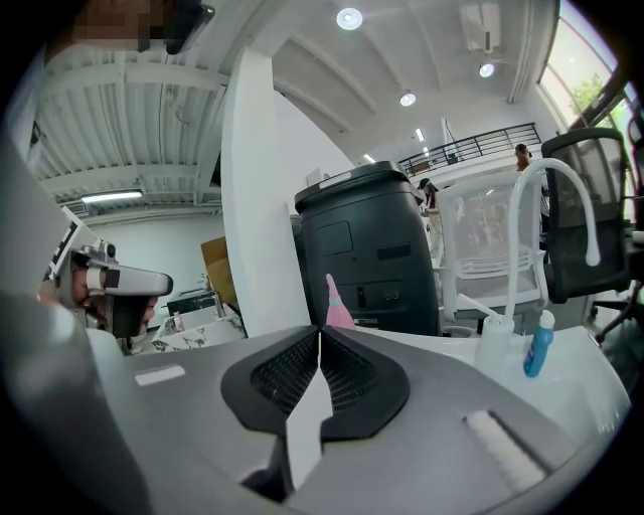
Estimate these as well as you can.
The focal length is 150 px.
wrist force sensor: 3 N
<question>How far do you reckon the black bin at x=366, y=250 is from the pink bottle at x=338, y=302?</question>
<answer>0.253 metres</answer>
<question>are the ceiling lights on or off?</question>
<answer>The ceiling lights are on.</answer>
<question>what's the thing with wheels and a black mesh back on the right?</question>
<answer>an office chair</answer>
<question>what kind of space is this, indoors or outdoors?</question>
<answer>indoors, a big high-ceilinged room</answer>
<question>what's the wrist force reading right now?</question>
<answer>3 N</answer>
